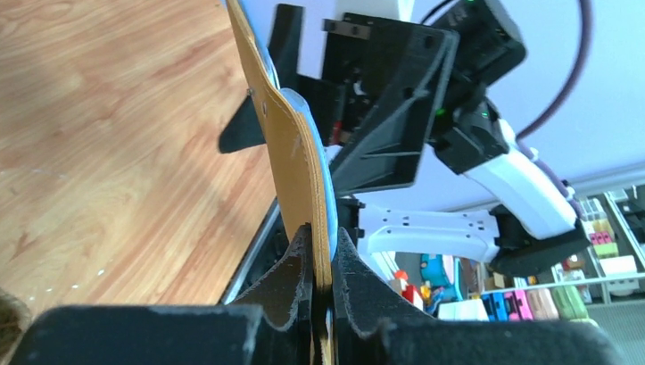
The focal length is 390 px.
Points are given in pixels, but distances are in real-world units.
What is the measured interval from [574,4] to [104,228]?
718mm

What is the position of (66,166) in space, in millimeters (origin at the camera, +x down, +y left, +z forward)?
(-16, 247, 372)

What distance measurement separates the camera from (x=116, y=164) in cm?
41.9

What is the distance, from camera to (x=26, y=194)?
336 millimetres

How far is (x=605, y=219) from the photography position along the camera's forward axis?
13.840 ft

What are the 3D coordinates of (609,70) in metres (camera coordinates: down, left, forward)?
(-0.188, -0.483, 0.637)

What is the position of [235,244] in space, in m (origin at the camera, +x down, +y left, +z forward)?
(0.088, 0.122, 0.546)

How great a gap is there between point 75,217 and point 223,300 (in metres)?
0.21

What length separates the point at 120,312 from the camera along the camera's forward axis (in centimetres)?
3.4

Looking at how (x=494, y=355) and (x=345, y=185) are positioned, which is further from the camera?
(x=345, y=185)

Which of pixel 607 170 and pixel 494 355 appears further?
pixel 607 170

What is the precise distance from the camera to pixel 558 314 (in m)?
3.68

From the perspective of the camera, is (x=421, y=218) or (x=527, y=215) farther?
(x=421, y=218)

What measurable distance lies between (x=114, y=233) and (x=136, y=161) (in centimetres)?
8.9

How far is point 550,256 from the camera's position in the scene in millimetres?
485

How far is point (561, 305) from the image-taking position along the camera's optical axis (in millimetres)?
3721

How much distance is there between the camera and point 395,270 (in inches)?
40.55

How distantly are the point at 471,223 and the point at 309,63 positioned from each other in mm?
433

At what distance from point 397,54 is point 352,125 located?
0.224ft

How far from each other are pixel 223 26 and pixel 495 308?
4061 mm

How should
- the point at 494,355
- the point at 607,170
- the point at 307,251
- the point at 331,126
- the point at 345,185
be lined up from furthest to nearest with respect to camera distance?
the point at 607,170 → the point at 331,126 → the point at 345,185 → the point at 307,251 → the point at 494,355

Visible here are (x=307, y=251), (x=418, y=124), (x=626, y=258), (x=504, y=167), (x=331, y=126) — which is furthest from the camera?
(x=626, y=258)

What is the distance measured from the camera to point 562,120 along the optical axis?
705mm
